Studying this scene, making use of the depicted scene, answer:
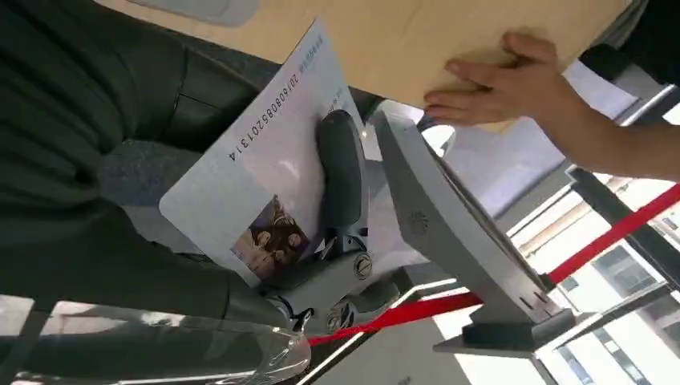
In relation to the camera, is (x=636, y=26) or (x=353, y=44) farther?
(x=636, y=26)

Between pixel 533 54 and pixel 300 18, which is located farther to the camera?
pixel 533 54

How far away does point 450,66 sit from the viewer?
38.8 centimetres

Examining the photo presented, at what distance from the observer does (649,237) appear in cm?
251.0

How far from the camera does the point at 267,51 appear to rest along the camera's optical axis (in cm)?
28.0

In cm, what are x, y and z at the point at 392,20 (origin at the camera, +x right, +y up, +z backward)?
(4.7, 15.8, -31.3)

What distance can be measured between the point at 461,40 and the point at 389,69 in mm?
88

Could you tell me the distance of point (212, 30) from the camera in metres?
0.25

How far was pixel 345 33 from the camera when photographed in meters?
0.30

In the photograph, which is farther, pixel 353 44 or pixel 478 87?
pixel 478 87

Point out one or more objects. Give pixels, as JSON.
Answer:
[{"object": "slanted grey sensor panel", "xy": [449, 225]}, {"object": "white card", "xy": [257, 168]}]

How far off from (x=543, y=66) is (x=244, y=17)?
35.5 cm

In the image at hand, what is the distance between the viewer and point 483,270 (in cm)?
110.8

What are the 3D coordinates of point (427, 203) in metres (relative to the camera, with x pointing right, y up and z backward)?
(0.328, -0.031, -1.307)

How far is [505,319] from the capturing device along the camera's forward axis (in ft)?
3.40

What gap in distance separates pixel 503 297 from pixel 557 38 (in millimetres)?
828

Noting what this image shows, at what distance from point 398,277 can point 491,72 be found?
3.15 meters

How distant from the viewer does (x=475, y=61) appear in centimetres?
40.0
